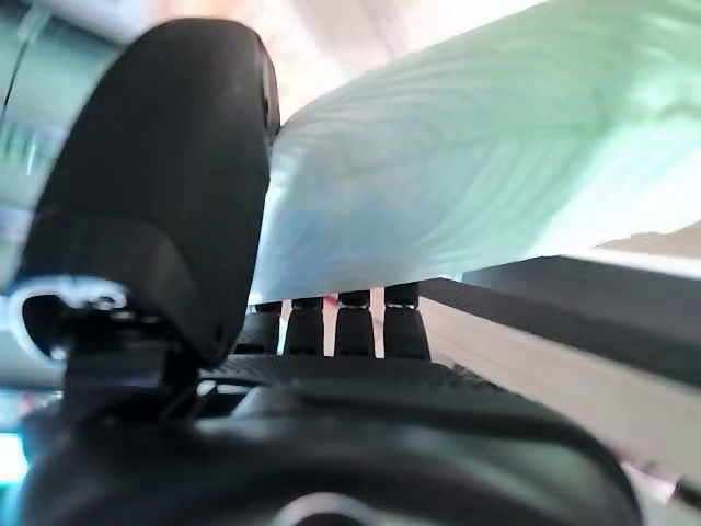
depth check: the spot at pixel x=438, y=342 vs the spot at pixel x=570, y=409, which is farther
the spot at pixel x=438, y=342
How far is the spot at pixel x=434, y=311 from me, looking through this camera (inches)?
12 inches
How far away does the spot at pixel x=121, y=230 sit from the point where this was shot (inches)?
2 inches
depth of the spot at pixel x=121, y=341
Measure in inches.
2 inches
